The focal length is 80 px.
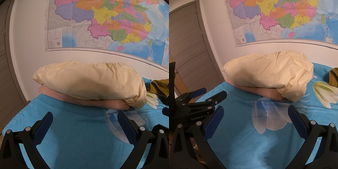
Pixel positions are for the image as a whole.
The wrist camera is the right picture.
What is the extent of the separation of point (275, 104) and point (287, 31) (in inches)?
13.10

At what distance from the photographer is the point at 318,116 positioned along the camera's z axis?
14.4cm

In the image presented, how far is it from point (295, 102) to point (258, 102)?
0.117 meters

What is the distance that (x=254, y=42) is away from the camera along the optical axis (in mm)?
481

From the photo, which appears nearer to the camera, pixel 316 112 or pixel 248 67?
pixel 316 112

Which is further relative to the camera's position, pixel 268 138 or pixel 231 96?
pixel 231 96

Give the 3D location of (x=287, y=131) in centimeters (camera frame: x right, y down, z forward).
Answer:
(8.0, 11.0, 15.3)

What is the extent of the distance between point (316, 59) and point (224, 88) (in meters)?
0.448

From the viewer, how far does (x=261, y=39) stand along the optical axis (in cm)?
43.3

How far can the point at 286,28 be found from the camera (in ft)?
0.942

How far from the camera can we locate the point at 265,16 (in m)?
0.306

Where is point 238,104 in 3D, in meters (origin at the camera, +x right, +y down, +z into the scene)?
(-0.053, 0.071, 0.274)

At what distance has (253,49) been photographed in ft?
1.707

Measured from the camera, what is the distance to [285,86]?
19.4 cm

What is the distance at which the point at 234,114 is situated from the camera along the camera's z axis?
0.241 meters

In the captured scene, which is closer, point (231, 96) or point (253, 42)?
point (231, 96)

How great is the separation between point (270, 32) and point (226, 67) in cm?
29.7
